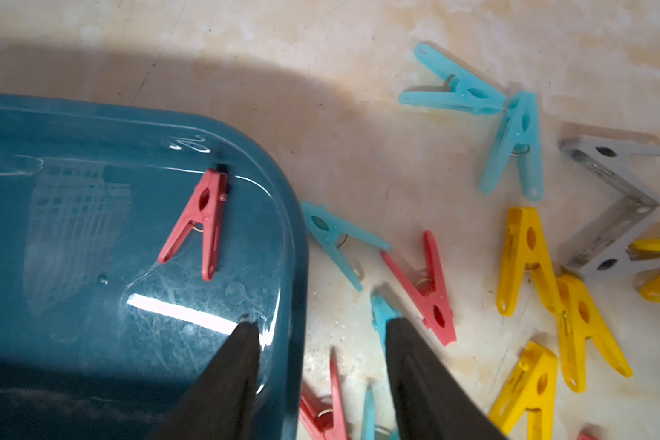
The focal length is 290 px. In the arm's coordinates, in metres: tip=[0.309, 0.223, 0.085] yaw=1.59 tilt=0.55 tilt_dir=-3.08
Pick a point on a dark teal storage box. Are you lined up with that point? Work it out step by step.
Dark teal storage box: at (40, 238)
Where the gripper would land: (328, 287)
Gap right in the image ~ -0.170 m
Gap up in the image ~ 0.025 m
Image right, in the arm's axes = (cos(yaw), sin(yaw)) = (cos(1.59), sin(1.59)) = (-0.019, 1.000)
Image up, in the arm's axes = (-sin(yaw), cos(yaw)) = (-1.000, -0.019)
Move = gap right * image right + gap up * image up = -0.170 * (-0.019, 1.000) + 0.025 * (-1.000, -0.019) = (-0.022, -0.170) m
Goal = tip + move = (0.309, 0.223) + (-0.022, -0.170) = (0.287, 0.053) m
Distance to move = sqrt((-0.022)**2 + (-0.170)**2) = 0.171 m
Lined up (within 0.02 m)? 0.171 >= 0.02, so no
